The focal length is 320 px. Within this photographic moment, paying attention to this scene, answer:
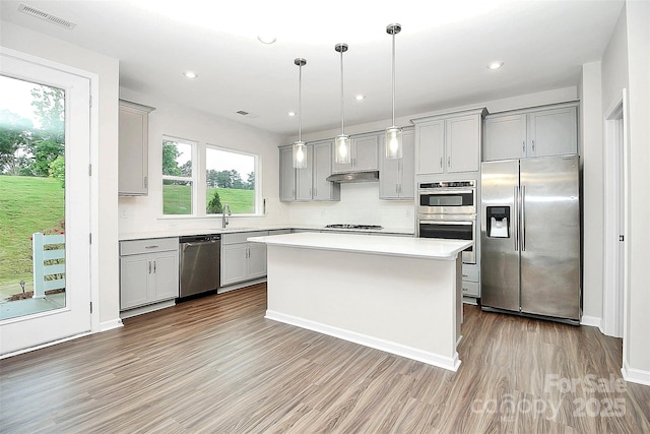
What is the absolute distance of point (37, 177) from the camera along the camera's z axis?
9.23 feet

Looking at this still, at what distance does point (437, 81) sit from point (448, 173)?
1.19 meters

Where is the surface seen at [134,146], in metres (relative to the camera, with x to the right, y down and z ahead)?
(-2.29, -0.84, 3.87)

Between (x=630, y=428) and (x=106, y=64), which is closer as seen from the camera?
(x=630, y=428)

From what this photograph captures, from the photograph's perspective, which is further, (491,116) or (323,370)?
(491,116)

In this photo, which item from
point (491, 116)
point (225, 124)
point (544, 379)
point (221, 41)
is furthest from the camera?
point (225, 124)

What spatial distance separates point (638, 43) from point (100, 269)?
4848mm

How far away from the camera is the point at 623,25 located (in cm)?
244

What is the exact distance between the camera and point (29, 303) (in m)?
2.80

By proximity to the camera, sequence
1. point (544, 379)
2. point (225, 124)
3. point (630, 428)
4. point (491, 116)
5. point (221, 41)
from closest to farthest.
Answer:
1. point (630, 428)
2. point (544, 379)
3. point (221, 41)
4. point (491, 116)
5. point (225, 124)

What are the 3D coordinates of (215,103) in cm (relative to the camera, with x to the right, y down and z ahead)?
(-156, -163, 460)

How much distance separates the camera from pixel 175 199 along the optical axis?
4.78m

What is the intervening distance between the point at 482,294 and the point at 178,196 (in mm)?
4397

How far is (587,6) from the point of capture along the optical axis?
2.40 m

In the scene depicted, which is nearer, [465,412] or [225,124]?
[465,412]

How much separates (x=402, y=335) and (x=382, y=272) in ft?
1.81

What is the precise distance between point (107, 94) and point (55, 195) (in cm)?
111

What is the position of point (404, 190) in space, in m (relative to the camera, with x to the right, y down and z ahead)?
(1.23, -0.41, 4.97)

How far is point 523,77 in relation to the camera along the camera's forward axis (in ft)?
12.1

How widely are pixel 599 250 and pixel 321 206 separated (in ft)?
13.7

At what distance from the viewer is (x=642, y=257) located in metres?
2.25

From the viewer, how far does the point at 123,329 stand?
10.7 ft

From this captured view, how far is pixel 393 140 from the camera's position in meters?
2.54
